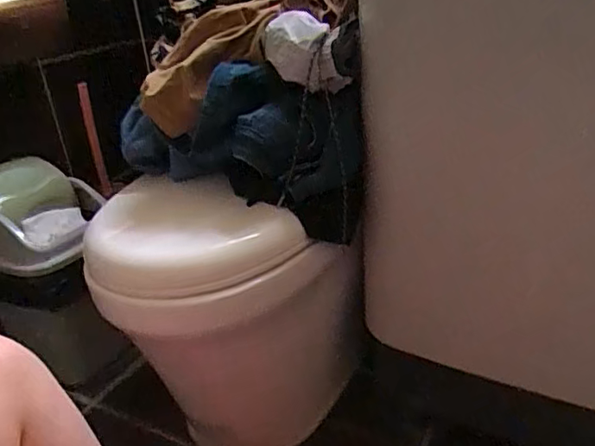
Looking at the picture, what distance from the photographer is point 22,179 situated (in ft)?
3.483

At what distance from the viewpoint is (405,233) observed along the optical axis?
0.790m

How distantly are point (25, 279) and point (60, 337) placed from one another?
0.128 m

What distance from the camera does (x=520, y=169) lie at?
72.6 cm

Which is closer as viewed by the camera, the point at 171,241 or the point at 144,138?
the point at 171,241

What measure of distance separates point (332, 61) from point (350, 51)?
27mm

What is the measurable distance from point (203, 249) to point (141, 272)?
0.079 meters

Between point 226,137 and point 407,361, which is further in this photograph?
point 407,361

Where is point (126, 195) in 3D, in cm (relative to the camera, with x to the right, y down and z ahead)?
(-25.5, -4.1, 80.2)

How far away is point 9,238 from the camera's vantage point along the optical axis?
3.315ft

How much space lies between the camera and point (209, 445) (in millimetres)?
918

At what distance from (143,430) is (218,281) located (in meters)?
0.500

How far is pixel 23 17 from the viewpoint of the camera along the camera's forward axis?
3.297 feet

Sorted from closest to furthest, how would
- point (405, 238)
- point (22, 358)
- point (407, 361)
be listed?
point (22, 358)
point (405, 238)
point (407, 361)

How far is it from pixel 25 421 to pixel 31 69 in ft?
2.595

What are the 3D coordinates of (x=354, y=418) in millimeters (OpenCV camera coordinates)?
(102, 349, 947)

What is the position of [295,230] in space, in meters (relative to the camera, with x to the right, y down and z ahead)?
(-0.002, 0.010, 0.708)

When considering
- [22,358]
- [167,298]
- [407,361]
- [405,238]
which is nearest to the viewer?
[22,358]

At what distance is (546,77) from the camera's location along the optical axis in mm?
634

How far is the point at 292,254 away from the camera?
69.7 cm

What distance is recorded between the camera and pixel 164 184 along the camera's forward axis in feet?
2.633

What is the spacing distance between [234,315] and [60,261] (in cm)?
45.7

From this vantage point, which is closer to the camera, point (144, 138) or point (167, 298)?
point (167, 298)
